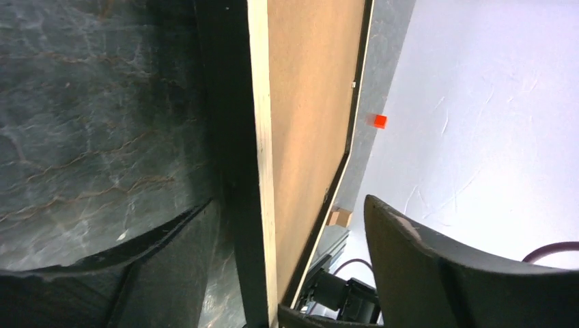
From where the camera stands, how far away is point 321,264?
0.63 m

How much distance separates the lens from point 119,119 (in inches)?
5.33

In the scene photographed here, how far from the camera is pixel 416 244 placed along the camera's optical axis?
0.280 ft

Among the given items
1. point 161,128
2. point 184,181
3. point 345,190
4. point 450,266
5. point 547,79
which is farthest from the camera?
point 547,79

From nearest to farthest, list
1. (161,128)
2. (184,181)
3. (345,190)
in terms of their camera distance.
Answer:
(161,128), (184,181), (345,190)

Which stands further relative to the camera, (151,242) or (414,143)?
(414,143)

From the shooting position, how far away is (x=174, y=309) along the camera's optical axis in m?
0.09

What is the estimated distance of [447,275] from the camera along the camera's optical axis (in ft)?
0.22

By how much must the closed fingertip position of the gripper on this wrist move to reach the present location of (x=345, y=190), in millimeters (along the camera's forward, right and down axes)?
(505, 116, 38)

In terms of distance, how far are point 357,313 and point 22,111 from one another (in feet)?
1.81

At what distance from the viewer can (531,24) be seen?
0.71 meters

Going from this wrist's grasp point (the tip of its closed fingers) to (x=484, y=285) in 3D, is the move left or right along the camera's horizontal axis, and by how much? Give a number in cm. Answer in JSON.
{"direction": "right", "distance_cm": 3.7}

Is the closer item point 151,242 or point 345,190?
point 151,242

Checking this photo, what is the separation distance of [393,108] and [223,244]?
70.3 centimetres

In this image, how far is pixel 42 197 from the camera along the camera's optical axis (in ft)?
0.38

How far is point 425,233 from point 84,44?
14.3 cm

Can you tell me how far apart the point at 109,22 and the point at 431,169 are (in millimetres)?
810

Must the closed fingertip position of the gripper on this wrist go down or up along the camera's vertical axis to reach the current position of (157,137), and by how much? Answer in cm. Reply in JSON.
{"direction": "up", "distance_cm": 3.3}

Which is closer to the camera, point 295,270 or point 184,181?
point 184,181

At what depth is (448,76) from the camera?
0.78 metres

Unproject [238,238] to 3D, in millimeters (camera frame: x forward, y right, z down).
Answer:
(164, -31, 40)

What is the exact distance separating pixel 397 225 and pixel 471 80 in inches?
32.15

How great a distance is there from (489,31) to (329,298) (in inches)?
29.71

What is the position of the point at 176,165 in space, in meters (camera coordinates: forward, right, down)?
(0.176, -0.070, 0.000)

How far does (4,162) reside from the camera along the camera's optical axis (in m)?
0.10

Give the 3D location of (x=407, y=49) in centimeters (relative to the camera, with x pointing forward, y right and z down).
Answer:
(81.2, 31.3, -32.0)

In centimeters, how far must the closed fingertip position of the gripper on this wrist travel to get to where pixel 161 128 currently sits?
8.0
